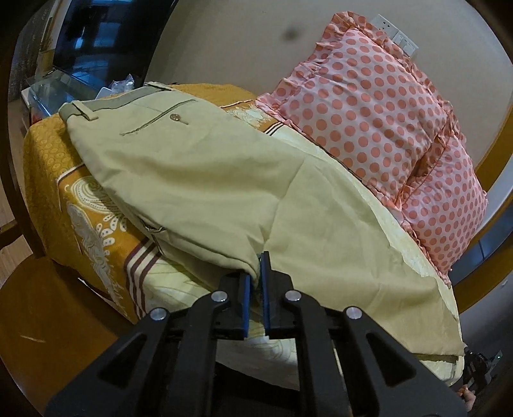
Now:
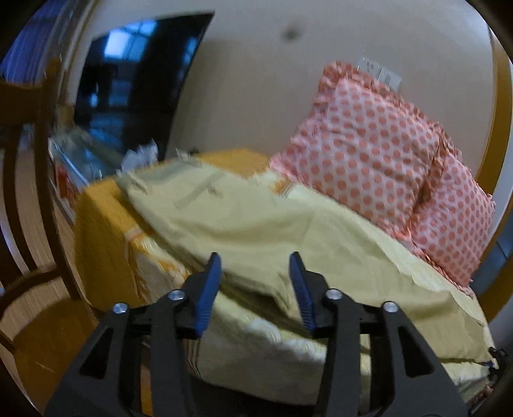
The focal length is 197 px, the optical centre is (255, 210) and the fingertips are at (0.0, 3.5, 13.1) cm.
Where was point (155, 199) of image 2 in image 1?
[97, 127]
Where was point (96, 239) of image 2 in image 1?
[42, 186]
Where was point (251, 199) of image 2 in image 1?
[226, 130]
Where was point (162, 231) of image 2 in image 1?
[95, 169]
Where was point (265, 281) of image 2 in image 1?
[227, 246]
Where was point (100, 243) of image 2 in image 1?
[44, 190]
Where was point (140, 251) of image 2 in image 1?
[68, 198]
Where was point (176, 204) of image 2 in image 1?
[122, 133]
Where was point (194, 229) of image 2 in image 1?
[138, 166]
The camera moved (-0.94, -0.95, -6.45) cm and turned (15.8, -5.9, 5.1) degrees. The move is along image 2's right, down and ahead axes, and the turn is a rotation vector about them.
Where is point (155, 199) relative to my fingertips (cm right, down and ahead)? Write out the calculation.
Same point in image 1: (97, 127)
Lens distortion: too large to triangulate
Depth by eye ≈ 21.3 cm
Right of the camera ≈ -12.0 cm
Down from the camera ≈ -1.4 cm
Offset = (right, down, depth) - fingertips = (-12.0, -1.4, 21.3) - (0.0, 3.5, 13.1) = (-12.0, -4.9, 8.2) cm
Would closing now pinch that exact spot? no
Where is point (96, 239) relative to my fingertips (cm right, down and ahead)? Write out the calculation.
Same point in image 1: (42, 186)
Lens distortion: too large to triangulate
Depth by eye ≈ 20.1 cm
Right of the camera ≈ -21.6 cm
Down from the camera ≈ 3.9 cm
Offset = (right, down, depth) - fingertips = (-21.6, 3.9, 20.1) - (0.0, 3.5, 13.1) = (-21.6, 0.4, 7.0) cm
Would closing now pinch that exact spot? no
